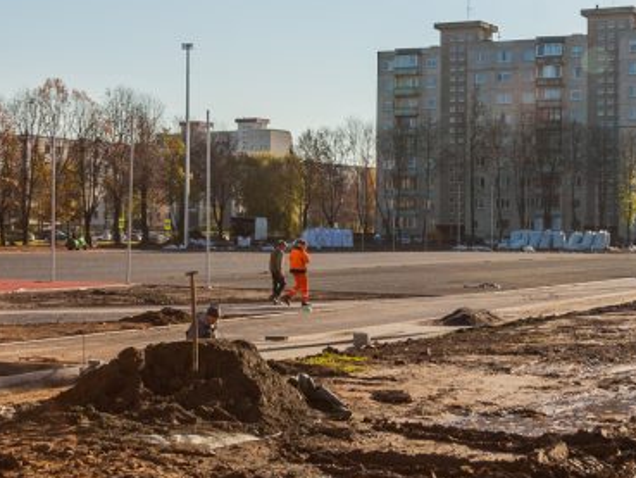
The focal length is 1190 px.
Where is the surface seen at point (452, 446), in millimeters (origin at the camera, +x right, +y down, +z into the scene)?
(1260, 1931, 11138)

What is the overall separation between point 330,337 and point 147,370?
894 cm

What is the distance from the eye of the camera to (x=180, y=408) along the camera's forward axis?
12.4m

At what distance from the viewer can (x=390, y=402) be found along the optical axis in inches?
548

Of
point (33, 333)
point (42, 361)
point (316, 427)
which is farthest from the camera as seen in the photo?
point (33, 333)

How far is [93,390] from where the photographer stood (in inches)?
507

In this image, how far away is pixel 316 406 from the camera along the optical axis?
1292 cm

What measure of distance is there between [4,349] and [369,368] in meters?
6.16

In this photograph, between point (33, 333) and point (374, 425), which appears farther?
point (33, 333)

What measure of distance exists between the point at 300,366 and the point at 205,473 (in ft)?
23.8

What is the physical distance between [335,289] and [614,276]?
1808cm

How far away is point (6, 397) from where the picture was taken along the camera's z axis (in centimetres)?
1455

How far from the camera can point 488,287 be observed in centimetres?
4103

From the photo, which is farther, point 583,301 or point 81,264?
point 81,264

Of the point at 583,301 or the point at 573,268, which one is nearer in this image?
the point at 583,301

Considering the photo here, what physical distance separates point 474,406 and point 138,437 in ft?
13.8

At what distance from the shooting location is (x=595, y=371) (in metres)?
17.0

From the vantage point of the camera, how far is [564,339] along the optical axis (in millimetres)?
22161

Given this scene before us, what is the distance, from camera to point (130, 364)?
13.1 meters

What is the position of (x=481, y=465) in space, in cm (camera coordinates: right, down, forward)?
(137, 188, 994)

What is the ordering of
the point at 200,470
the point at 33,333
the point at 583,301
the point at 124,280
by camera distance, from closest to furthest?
the point at 200,470, the point at 33,333, the point at 583,301, the point at 124,280

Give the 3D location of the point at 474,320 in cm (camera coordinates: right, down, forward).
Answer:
(335, 173, 2535)

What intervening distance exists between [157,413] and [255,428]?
3.70 ft
